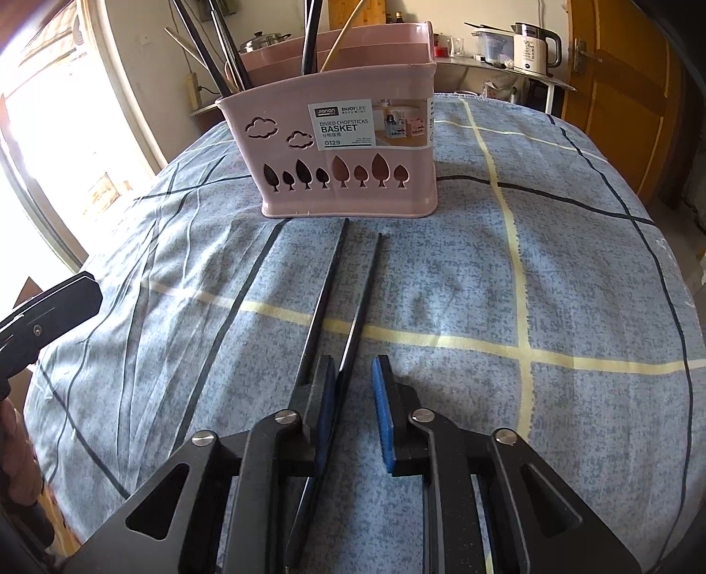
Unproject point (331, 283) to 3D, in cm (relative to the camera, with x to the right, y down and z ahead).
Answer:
(-1.2, -0.8, 16.0)

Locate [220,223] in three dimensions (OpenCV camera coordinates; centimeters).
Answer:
(-11.6, -6.5, 21.5)

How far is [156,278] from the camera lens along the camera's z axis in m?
0.195

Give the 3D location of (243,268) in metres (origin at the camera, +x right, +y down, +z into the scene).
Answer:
(-0.077, -0.020, 0.182)

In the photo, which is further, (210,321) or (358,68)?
(210,321)

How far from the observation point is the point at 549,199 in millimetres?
177

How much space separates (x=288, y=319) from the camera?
0.492 feet

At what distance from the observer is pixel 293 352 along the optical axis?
138 mm

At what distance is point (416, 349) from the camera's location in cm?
12.8

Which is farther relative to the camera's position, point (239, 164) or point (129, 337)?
point (239, 164)

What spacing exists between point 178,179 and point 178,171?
0.049 metres

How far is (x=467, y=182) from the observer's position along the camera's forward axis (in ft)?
0.649

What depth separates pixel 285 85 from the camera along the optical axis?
121mm

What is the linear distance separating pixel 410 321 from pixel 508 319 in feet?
0.178

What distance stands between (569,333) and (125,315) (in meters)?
0.324

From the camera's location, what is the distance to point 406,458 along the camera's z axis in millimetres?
65

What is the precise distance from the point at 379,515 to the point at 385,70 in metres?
0.213

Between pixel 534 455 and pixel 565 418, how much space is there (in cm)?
6.5

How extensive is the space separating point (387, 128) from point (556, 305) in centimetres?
14.4

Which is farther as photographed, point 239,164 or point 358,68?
point 239,164

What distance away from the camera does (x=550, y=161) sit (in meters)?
0.214

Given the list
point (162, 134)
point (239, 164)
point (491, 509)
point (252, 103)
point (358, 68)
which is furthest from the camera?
point (162, 134)

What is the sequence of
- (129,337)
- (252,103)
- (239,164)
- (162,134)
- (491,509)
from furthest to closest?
(162,134), (239,164), (129,337), (252,103), (491,509)
